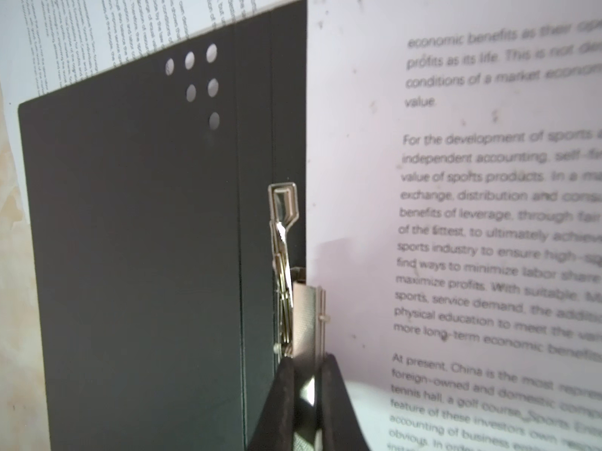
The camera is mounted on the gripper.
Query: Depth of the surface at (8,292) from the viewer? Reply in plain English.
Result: Seen from the camera, the surface at (8,292) lies at a depth of 256 mm.
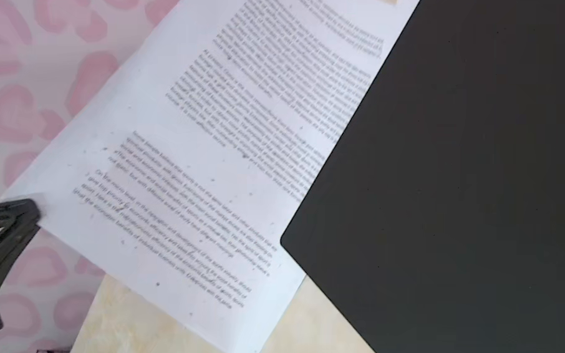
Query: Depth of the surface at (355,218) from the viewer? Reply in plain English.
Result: Seen from the camera, the surface at (355,218) lies at a depth of 302 mm.
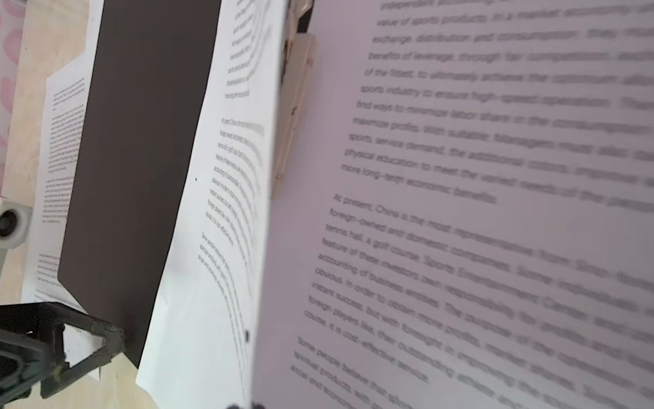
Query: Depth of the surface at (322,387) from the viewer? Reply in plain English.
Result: Seen from the camera, the surface at (322,387) lies at a depth of 166 mm.
